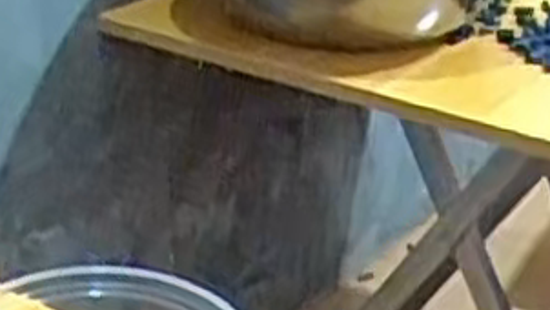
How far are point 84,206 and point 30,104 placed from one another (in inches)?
5.39

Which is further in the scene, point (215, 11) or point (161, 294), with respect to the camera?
point (215, 11)

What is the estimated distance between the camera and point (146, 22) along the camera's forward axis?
1.032 metres

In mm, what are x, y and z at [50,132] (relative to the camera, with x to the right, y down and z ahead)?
(-201, -20, 1050)

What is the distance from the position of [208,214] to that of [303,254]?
26.7cm

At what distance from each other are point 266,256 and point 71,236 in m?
0.422

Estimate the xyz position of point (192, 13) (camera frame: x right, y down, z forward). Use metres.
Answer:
(-0.071, -0.121, 1.015)

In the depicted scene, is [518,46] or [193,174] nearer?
[518,46]

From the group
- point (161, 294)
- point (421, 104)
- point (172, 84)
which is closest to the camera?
point (161, 294)

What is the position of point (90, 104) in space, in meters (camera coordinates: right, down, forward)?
(-0.170, -0.046, 1.088)

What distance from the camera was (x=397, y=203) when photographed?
1657 millimetres

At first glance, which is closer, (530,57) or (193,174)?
(530,57)

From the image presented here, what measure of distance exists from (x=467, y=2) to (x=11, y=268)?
1.498 ft

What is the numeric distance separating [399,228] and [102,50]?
73.4cm

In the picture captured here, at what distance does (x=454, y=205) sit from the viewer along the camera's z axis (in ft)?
3.842

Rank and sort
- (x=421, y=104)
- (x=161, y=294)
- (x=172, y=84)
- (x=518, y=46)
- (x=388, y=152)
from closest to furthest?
1. (x=161, y=294)
2. (x=421, y=104)
3. (x=518, y=46)
4. (x=172, y=84)
5. (x=388, y=152)

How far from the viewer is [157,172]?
3.969 feet

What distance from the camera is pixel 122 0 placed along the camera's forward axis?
102.5 centimetres

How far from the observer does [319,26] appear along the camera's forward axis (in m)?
1.004

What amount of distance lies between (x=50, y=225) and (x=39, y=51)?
169mm

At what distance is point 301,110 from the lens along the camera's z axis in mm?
1360

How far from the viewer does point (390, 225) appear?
5.507 feet

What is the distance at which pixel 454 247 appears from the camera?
1.205 m
